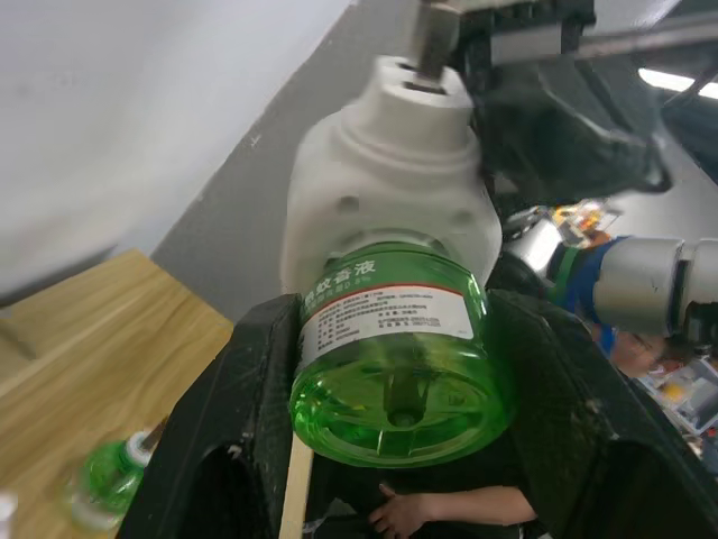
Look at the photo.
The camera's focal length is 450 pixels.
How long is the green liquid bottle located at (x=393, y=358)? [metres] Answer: 0.047 m.
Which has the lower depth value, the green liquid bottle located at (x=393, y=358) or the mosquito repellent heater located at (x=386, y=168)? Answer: The green liquid bottle.
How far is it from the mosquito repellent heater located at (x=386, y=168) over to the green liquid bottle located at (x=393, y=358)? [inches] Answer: 1.7 in.
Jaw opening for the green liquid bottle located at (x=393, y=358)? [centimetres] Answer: 3.3 cm.
